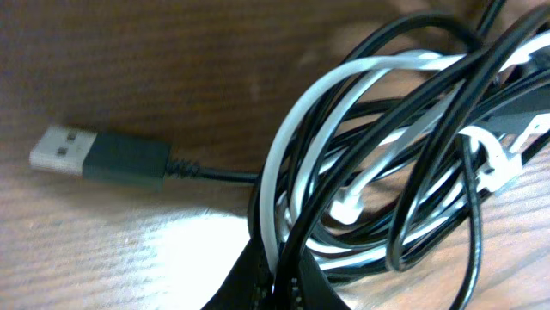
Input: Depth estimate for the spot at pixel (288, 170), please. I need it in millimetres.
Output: 89 millimetres
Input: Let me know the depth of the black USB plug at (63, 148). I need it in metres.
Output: 0.083 metres
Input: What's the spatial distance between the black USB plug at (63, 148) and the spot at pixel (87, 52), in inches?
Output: 1.2 inches
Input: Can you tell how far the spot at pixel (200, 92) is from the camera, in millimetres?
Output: 89 millimetres
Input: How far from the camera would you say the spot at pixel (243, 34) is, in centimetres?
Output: 8.6 centimetres
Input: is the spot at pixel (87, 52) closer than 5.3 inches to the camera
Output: yes
